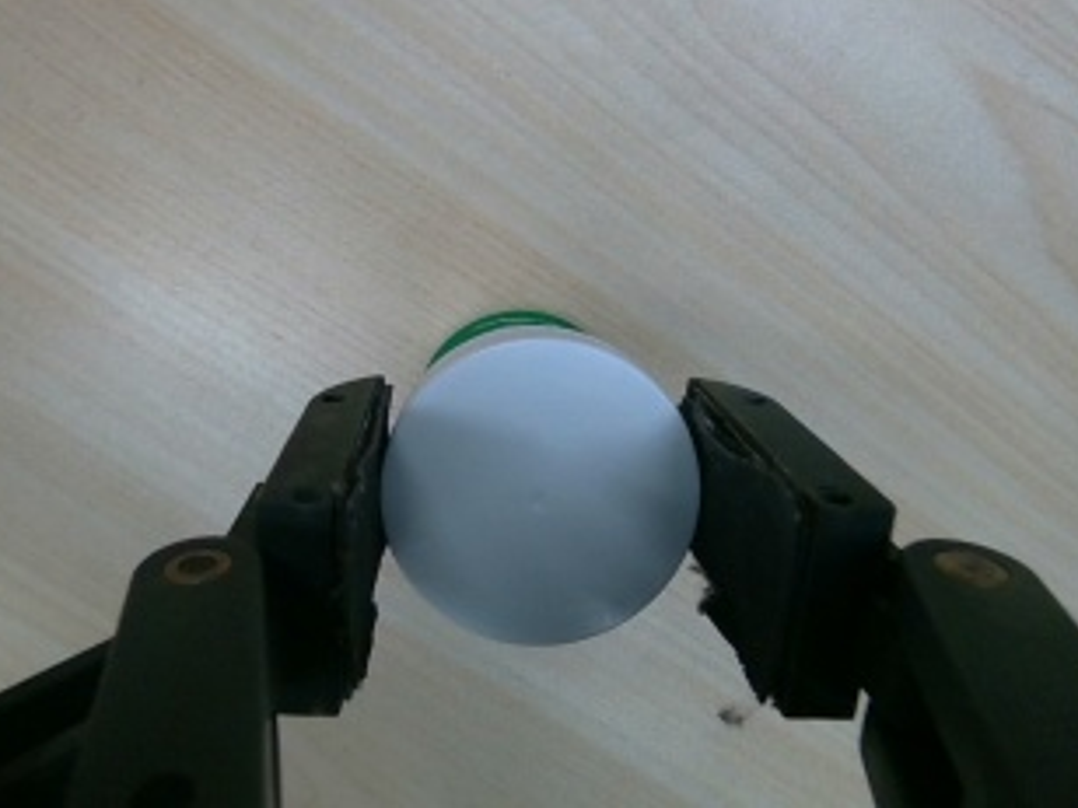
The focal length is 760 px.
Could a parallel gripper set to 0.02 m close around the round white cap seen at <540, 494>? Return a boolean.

False

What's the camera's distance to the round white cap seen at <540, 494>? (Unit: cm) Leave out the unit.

8.7

